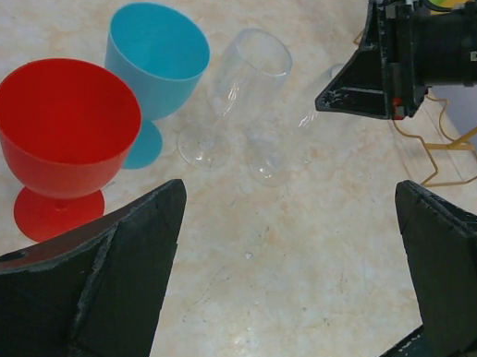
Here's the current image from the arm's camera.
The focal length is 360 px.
To push the red cup aside, should the gripper travel along the left or right part of the frame?
Left.
If the right half of the photo were blacked out, could you still see the red cup?
Yes.
If the gripper sweeps from the far right of the camera view to the far left, does it pass the red disc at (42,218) after or before passing its current position?
After.
To move the red disc farther from the frame's centre, would a right or left pan of the camera help?
Right.
